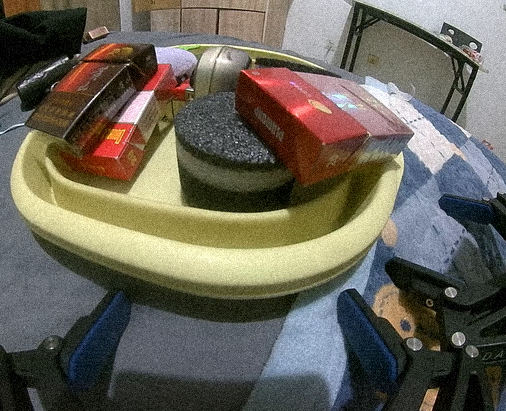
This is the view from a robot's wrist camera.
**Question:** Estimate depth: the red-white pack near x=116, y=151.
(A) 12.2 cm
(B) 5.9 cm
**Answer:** (A)

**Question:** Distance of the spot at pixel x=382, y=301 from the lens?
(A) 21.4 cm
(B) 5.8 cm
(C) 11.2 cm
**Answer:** (C)

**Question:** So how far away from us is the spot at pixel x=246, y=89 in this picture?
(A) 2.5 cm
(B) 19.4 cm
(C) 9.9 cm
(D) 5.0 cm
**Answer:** (C)

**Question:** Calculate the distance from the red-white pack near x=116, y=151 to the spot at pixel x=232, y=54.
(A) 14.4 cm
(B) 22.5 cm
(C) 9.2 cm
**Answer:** (C)

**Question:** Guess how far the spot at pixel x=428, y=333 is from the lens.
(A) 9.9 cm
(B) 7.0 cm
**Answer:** (A)

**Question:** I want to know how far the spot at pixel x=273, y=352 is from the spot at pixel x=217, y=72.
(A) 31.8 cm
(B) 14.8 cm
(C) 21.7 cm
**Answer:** (B)

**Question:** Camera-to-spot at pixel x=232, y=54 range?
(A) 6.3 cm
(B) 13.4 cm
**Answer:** (B)

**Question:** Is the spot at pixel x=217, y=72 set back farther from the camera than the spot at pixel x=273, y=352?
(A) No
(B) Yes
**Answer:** (B)

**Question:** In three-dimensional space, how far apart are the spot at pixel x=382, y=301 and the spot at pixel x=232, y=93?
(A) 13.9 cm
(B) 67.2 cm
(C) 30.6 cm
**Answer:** (A)

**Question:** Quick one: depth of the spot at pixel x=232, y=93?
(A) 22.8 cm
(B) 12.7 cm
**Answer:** (B)

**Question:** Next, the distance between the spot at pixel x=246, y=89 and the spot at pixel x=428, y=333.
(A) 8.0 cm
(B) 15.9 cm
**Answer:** (B)

